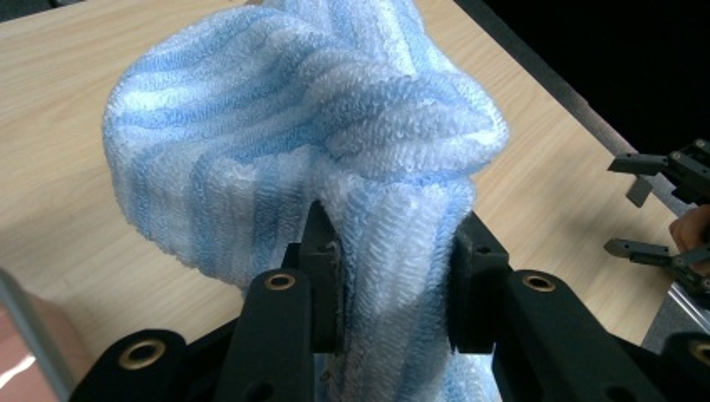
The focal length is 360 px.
From the camera's point of view, is the towel at (318,126) more than 0.063 m away? It may not be in the frame, in which case answer "unknown". Yes.
Going by depth from the camera, is the spot at pixel (561,143) the nearer one relative to the spot at pixel (312,86)? No.
